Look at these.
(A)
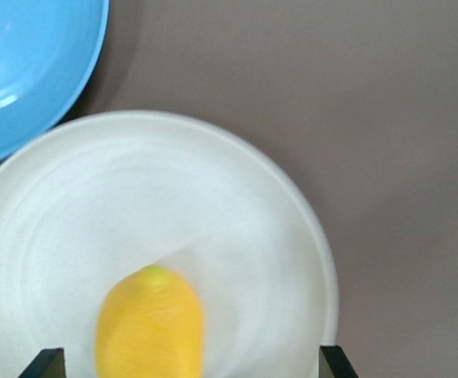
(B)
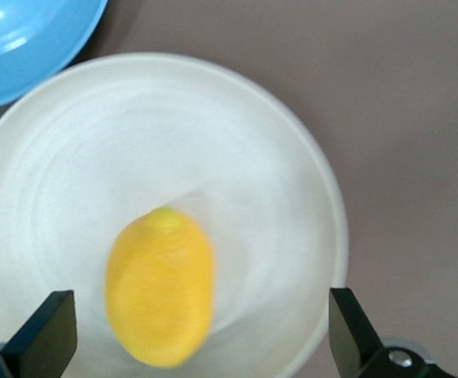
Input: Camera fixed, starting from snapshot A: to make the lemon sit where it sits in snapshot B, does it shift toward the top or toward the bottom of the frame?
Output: toward the top
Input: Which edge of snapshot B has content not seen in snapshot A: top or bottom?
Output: bottom
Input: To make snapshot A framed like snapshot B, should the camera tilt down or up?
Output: down
